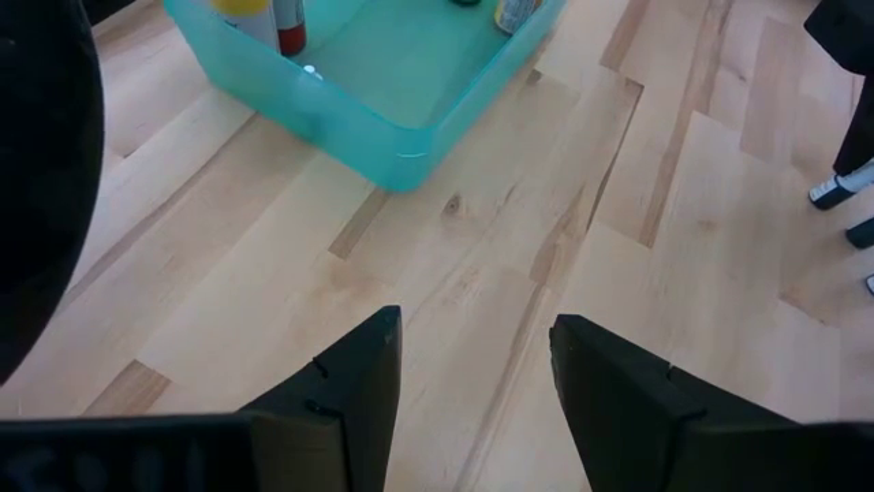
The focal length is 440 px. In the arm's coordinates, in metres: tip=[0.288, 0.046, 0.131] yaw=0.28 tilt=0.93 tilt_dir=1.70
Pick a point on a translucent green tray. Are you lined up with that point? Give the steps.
Translucent green tray: pixel (398, 130)
Going straight down, the gripper lands at: (412, 427)
Error right in the picture ≈ -0.020 m
Error up in the picture ≈ 0.124 m
Picture right, in the arm's axes = (cos(yaw), sin(yaw)) = (cos(0.28), sin(0.28)) = (0.961, 0.276)
Picture up, in the arm's axes = (-sin(yaw), cos(yaw)) = (-0.276, 0.961)
Move = error right × picture right + error up × picture up = -0.020 × (0.961, 0.276) + 0.124 × (-0.276, 0.961) = (-0.053, 0.114) m
Target = tip + move = (0.288, 0.046) + (-0.053, 0.114) = (0.235, 0.160) m
Length of the move = √((-0.053)² + 0.114²) = 0.126 m
Lined up (within 0.02 m)? 0.126 ≥ 0.02, so no
